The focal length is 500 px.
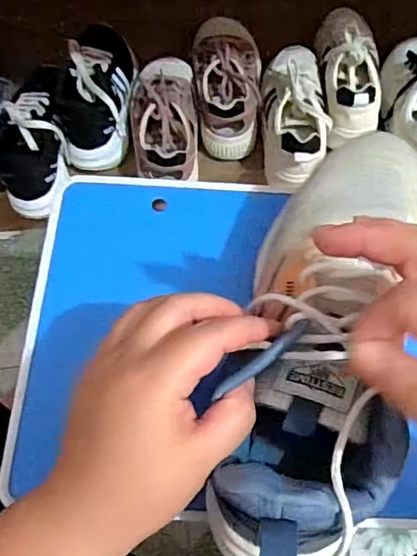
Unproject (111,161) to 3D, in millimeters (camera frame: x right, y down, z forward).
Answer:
(-140, -168, 806)

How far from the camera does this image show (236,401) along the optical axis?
0.742 feet

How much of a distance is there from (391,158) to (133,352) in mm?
197

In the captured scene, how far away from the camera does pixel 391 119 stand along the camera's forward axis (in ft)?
2.56

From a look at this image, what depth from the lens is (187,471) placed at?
0.21 meters

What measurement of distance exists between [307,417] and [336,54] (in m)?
0.68

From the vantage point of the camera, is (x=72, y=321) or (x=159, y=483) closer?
(x=159, y=483)

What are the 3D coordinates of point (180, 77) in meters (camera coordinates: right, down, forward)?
(-0.036, -0.289, 0.803)

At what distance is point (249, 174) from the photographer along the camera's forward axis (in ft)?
2.67

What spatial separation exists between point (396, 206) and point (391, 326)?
0.458 feet

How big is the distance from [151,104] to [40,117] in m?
0.15

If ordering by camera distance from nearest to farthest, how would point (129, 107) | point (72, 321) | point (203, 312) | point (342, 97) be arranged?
point (203, 312), point (72, 321), point (342, 97), point (129, 107)

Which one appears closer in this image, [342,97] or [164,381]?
[164,381]

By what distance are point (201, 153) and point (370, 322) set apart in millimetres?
664

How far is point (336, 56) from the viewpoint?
0.77 m

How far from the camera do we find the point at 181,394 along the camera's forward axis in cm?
20.9

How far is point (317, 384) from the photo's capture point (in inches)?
9.41

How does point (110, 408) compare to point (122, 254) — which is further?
point (122, 254)

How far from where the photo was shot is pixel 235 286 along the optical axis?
36.1cm

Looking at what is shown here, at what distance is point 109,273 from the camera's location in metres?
0.37

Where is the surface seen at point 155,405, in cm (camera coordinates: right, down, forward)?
(-2.2, 5.3, 20.5)

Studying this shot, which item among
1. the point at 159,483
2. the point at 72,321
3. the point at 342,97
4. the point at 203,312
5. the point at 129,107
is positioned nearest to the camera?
the point at 159,483
